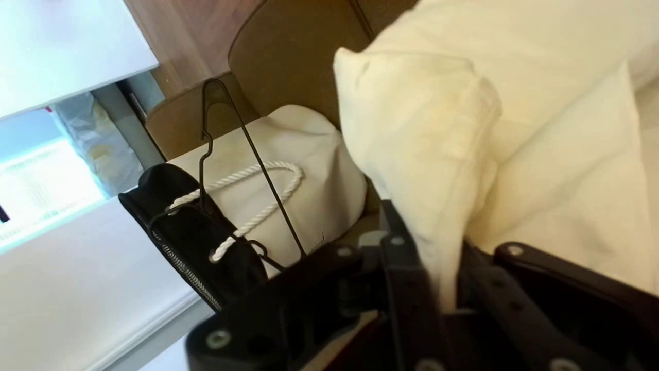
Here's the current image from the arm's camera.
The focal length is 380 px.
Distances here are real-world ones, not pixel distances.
point (111, 80) ↔ point (82, 171) distance ... 0.9m
camera depth of point (111, 80) ... 3.1m
camera-nearest of point (89, 148) and point (314, 88) ... point (314, 88)
additional distance point (82, 171) beyond point (452, 84) ... 3.3m
point (206, 199) range from camera ... 0.7m
lens-to-point (63, 191) distance ... 3.4m
